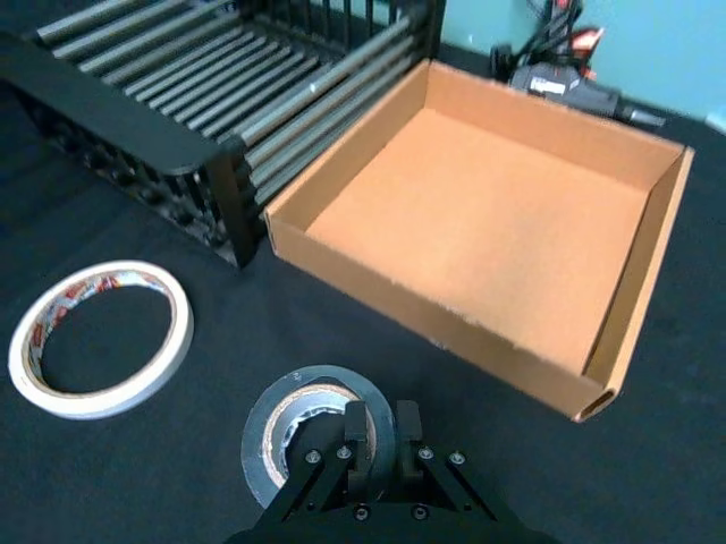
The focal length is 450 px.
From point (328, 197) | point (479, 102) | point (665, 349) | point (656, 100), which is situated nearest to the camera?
point (665, 349)

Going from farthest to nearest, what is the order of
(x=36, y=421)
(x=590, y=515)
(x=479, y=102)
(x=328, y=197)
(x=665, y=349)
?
1. (x=479, y=102)
2. (x=328, y=197)
3. (x=665, y=349)
4. (x=36, y=421)
5. (x=590, y=515)

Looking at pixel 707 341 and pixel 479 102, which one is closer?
pixel 707 341

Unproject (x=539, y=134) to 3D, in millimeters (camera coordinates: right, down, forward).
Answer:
(134, -112, 344)

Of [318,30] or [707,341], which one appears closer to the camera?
[707,341]

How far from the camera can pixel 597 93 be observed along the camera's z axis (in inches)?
14.11

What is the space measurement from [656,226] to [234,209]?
24.8 cm

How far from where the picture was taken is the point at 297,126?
262 millimetres

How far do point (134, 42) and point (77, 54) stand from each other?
0.05 metres

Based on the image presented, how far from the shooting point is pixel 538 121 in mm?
339

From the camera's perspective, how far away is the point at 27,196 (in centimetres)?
31.6

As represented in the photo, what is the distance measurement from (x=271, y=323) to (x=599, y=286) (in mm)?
201

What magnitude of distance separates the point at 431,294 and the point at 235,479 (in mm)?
146

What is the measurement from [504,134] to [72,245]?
0.33 metres

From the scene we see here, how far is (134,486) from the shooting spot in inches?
8.03

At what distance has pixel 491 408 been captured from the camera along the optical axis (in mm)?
229

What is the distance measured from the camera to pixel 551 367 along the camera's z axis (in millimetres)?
208

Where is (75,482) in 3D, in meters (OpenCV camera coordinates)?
(-0.135, 0.094, 0.205)

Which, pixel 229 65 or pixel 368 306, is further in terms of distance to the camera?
pixel 229 65

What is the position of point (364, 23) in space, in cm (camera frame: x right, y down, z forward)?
(-0.1, -22.8, 39.4)

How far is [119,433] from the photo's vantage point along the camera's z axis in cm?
21.8

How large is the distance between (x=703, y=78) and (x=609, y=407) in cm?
30.1

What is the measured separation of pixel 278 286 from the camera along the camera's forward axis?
10.72 inches
